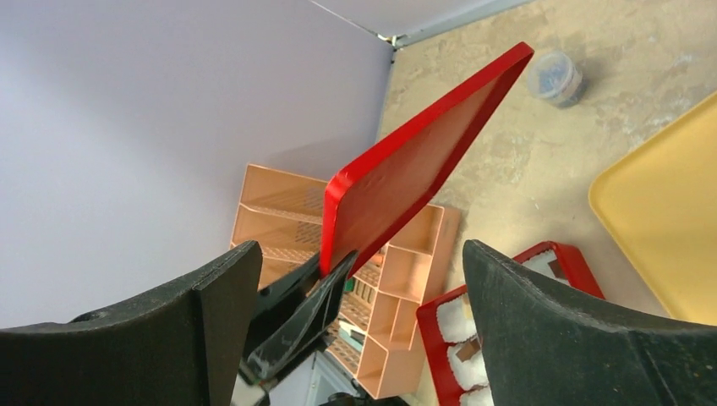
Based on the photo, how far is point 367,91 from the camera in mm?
896

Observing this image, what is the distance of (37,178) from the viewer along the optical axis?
1.910ft

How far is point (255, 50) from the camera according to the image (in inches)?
29.15

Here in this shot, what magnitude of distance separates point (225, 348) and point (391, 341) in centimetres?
54.2

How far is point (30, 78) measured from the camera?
1.852ft

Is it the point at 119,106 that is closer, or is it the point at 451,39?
the point at 119,106

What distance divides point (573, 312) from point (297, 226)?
0.745 meters

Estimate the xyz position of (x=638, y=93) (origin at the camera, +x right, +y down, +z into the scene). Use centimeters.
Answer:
(32.5, -13.7, 43.1)

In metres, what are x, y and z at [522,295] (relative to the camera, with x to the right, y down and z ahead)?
(0.040, 0.022, 0.094)

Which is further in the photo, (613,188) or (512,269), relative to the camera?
(613,188)

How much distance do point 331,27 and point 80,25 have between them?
1.521 feet

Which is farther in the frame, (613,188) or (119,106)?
(119,106)

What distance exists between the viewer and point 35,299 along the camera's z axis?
600mm

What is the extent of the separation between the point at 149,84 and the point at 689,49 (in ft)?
2.569

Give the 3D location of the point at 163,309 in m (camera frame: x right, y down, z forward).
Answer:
(-0.044, 0.022, 0.079)

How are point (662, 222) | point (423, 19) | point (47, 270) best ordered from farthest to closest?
point (423, 19), point (47, 270), point (662, 222)

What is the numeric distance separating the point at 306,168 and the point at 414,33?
387 mm

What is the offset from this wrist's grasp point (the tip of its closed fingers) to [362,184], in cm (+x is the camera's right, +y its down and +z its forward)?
(0.0, -2.8, 5.2)

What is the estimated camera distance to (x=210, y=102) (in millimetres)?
706

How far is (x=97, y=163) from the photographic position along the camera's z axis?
2.040ft

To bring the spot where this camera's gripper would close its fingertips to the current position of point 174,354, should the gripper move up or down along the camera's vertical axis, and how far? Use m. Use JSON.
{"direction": "down", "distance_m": 0.017}

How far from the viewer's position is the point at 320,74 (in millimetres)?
823

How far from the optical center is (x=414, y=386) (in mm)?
628

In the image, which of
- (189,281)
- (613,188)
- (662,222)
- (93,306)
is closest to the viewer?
(189,281)

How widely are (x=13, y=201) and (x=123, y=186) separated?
0.483 feet

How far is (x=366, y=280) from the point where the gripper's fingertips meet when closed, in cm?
54.2

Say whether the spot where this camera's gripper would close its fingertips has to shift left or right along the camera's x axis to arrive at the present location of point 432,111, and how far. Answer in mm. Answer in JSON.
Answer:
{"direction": "right", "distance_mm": 38}
